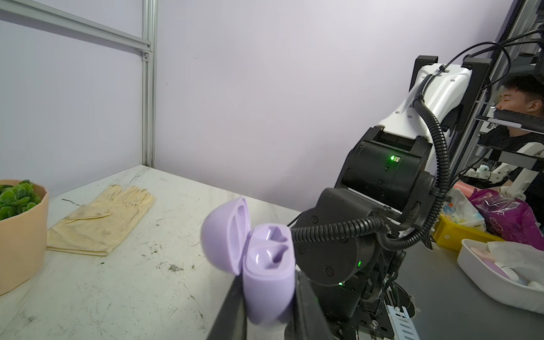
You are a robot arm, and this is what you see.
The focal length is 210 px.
more distant of the lilac charging case at (266, 286) / the surface at (126, 103): The surface at (126, 103)
more distant of the surface at (155, 239) / the surface at (287, 27): The surface at (287, 27)
more distant of the surface at (73, 275) / the surface at (141, 49): The surface at (141, 49)
